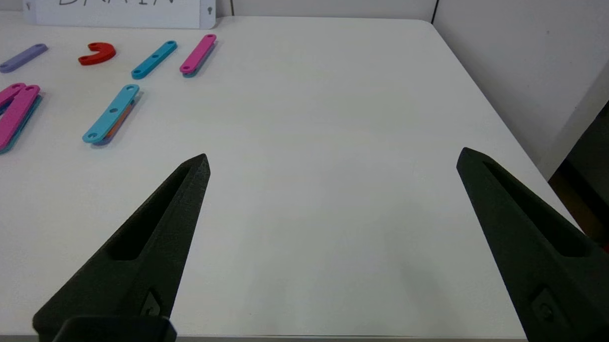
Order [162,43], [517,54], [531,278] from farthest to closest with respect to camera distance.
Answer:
[162,43]
[517,54]
[531,278]

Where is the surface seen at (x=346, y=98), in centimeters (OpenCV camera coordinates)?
(5.5, -9.4, 42.0)

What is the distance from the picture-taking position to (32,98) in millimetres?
395

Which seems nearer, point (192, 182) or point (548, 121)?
point (192, 182)

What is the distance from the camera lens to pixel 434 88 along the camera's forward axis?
0.441 m

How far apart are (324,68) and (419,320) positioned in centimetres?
37.2

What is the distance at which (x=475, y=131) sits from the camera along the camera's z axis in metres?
0.367

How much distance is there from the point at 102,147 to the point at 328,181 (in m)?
0.243

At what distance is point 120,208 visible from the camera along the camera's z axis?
284mm

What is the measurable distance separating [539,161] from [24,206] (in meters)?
0.533

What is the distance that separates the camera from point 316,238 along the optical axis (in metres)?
0.259

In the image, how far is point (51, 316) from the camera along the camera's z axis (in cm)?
6.6

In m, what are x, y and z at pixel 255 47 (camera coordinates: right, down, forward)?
(-0.080, -0.201, 0.531)

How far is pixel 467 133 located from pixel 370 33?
306mm

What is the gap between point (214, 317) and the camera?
0.700 ft

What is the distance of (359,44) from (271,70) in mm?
172

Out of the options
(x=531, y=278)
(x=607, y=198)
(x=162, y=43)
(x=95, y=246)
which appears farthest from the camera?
(x=607, y=198)

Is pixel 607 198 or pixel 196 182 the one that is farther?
pixel 607 198

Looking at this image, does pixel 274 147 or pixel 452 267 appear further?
pixel 274 147

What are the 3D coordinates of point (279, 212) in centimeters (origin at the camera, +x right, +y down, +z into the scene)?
(-2.2, 3.6, 28.0)

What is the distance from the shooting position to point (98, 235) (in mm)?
263

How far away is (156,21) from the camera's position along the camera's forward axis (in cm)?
58.5

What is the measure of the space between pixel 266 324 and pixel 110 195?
7.55 inches
